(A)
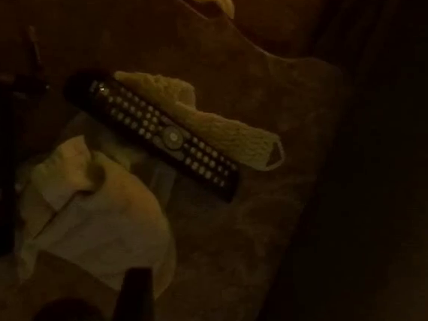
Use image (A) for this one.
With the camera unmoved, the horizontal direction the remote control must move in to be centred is right.
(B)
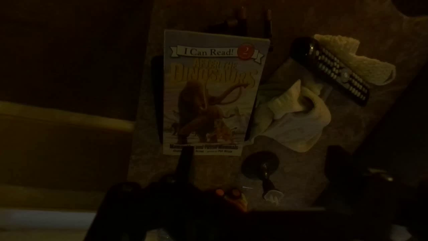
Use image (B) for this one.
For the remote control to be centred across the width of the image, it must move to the left.
